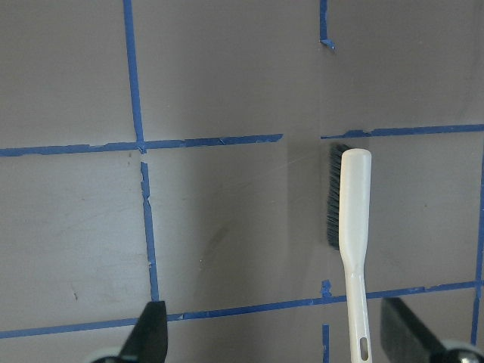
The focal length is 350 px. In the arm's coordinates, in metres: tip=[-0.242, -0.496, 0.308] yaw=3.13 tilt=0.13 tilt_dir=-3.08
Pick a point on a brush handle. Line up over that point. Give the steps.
Brush handle: pixel (357, 159)
Where the gripper would land: (224, 202)
Error right in the picture: about 0.162 m
Error up in the picture: about 0.055 m
Picture right, in the arm's axes = (cos(yaw), sin(yaw)) = (cos(3.13), sin(3.13)) = (-1.000, 0.012)
Picture up, in the arm's axes = (-sin(yaw), cos(yaw)) = (-0.012, -1.000)
Move = error right * picture right + error up * picture up = 0.162 * (-1.000, 0.012) + 0.055 * (-0.012, -1.000) = (-0.163, -0.053) m
New position = tip + move = (-0.242, -0.496) + (-0.163, -0.053) = (-0.405, -0.549) m
Length of the move = sqrt((-0.163)^2 + (-0.053)^2) = 0.171 m
Lined up already (within 0.02 m)? 0.171 >= 0.02, so no
